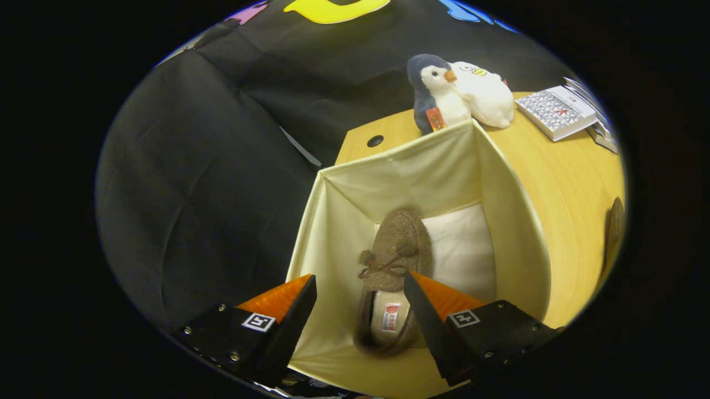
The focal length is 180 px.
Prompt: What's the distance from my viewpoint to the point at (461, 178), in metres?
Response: 0.201

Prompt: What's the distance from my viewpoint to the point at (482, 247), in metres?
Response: 0.220

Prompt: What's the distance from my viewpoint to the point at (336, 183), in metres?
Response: 0.228

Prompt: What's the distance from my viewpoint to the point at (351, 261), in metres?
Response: 0.238

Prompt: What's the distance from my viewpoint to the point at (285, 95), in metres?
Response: 0.547

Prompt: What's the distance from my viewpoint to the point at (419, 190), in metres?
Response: 0.230

